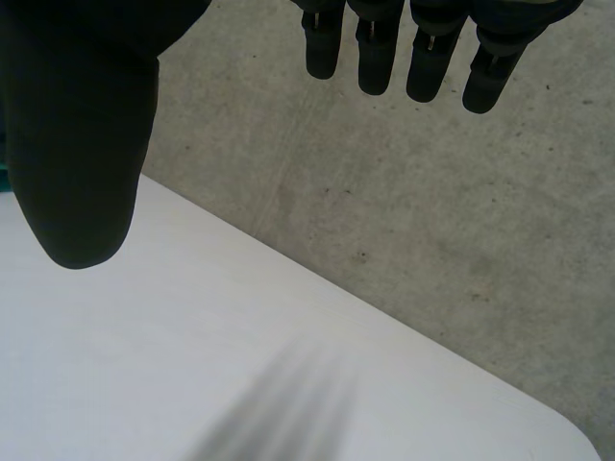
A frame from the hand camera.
What's the depth of pixel (86,365) in this frame? Roughly is fine. Use a full sentence.
Pixel (86,365) has a depth from the camera of 0.31 m.
I want to know how far pixel (86,365) is from pixel (571,404). Roughly is fine. Use a full sentence.
Measured point to point, pixel (86,365) and pixel (571,404) are 0.71 m apart.
What distance is pixel (529,362) from the camera at? Roughly is fine. Use a full sentence.
Pixel (529,362) lies at roughly 0.62 m from the camera.
Need depth of pixel (571,404) from the camera. Roughly is fine. Use a full sentence.
Pixel (571,404) is at a depth of 0.61 m.
What's the depth of pixel (506,204) in this frame? Roughly is fine. Use a full sentence.
Along the camera's viewing axis, pixel (506,204) is 0.60 m out.
Tell me the distance between the camera and pixel (503,308). Roughly is fine. Use a full sentence.
The range from the camera to pixel (503,308) is 0.63 m.
